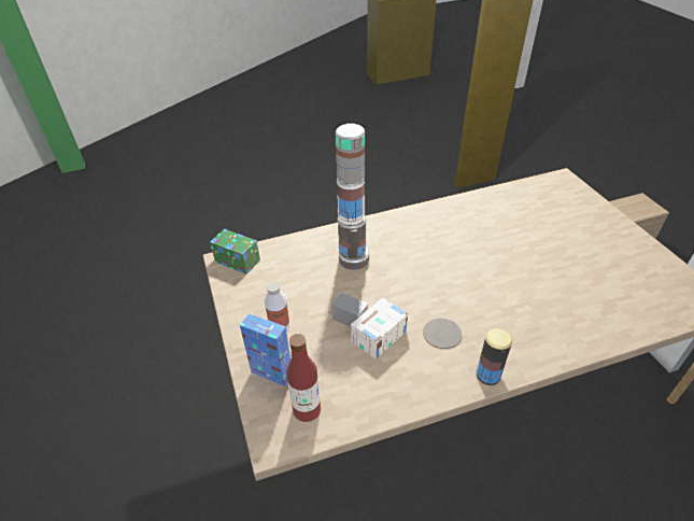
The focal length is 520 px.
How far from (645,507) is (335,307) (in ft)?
4.199

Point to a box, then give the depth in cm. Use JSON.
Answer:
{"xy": [236, 251], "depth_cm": 135.5}

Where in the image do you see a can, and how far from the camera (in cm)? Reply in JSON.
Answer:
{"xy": [350, 153], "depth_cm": 117.0}

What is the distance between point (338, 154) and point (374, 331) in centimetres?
40.8

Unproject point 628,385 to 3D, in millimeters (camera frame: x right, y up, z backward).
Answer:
(1086, -484, -2015)

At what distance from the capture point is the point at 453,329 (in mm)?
1232

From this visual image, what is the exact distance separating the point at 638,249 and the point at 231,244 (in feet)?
3.616

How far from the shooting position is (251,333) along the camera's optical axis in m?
1.043

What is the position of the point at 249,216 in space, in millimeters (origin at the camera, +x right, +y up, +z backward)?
(-545, 242, -2872)

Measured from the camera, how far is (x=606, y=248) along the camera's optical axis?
144.6 centimetres

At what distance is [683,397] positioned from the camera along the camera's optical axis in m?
1.973

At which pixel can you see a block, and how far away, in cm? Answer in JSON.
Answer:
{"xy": [348, 309], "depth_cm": 122.0}

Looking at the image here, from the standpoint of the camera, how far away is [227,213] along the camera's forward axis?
2.899m

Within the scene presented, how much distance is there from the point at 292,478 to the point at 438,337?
2.893 ft

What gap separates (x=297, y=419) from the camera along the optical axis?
1062mm

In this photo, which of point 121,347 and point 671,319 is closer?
point 671,319

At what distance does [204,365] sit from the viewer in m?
2.116

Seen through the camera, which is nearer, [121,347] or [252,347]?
[252,347]

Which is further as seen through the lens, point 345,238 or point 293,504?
point 293,504

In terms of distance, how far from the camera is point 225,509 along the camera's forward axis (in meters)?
1.673
